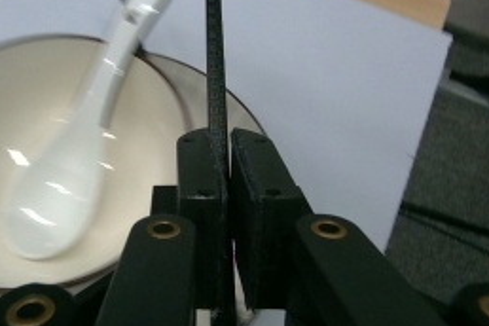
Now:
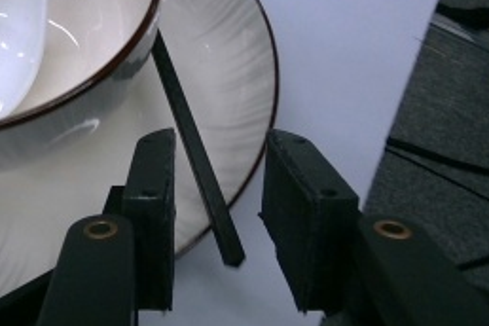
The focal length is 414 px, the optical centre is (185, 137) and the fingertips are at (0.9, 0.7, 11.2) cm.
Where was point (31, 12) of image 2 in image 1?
[89, 159]
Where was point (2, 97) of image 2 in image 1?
[70, 231]
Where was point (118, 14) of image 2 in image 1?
[156, 156]
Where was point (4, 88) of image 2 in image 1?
[71, 223]
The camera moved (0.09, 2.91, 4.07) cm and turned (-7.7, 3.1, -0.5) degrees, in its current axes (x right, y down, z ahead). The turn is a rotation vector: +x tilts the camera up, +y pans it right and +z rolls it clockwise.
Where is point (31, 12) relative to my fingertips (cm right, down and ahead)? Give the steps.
In image 1: (89, 159)
Lens distortion: small
Without the rotation = (89, 159) rotated by (7.7, -3.1, 0.5) degrees = (65, 102)
Disparity in y = 102 - 12 = 90 px
Pixels from centre = 102 - 137 = -35 px
Depth = (focal length * move down - pixels from centre * move ahead) / disparity = (414 * 2.91 - (-35) * 4.07) / 90 = (1204.74 - (-142.45)) / 90 = 1347.19 / 90 = 15.0 cm
Right of the camera = (x - centre x) * depth / focal length = (31 - 185) * 15.0 / 414 = -5.6 cm
Down from the camera = (y - centre y) * depth / focal length = (12 - 137) * 15.0 / 414 = -4.5 cm
Offset = (right, down, depth) - fingertips = (-5.6, -4.5, 15.0) - (0.9, 0.7, 11.2) = (-6.5, -5.2, 3.8) cm
If I closed now, would that point be between the fingertips? no
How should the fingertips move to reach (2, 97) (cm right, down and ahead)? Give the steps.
In image 1: (70, 231)
Lens distortion: small
Without the rotation = (70, 231) rotated by (7.7, -3.1, 0.5) degrees = (48, 174)
Disparity in y = 174 - 97 = 77 px
Pixels from centre = 174 - 137 = 37 px
Depth = (focal length * move down - pixels from centre * move ahead) / disparity = (414 * 2.91 - 37 * 4.07) / 77 = (1204.74 - 150.59) / 77 = 1054.15 / 77 = 13.7 cm
Right of the camera = (x - centre x) * depth / focal length = (2 - 185) * 13.7 / 414 = -6.1 cm
Down from the camera = (y - centre y) * depth / focal length = (97 - 137) * 13.7 / 414 = -1.3 cm
Offset = (right, down, depth) - fingertips = (-6.1, -1.3, 13.7) - (0.9, 0.7, 11.2) = (-7.0, -2.0, 2.5) cm
If I closed now, would that point be between the fingertips? no
